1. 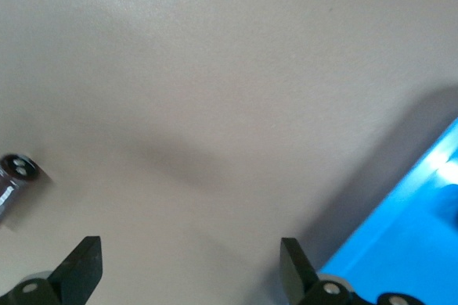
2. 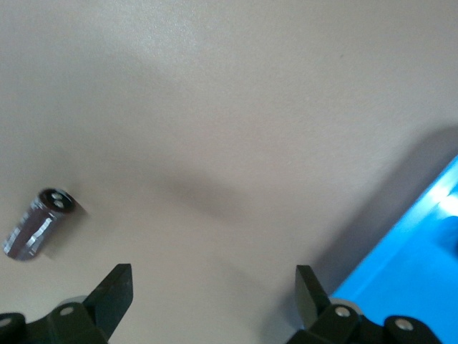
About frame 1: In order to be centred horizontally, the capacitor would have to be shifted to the right.
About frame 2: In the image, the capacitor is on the left.
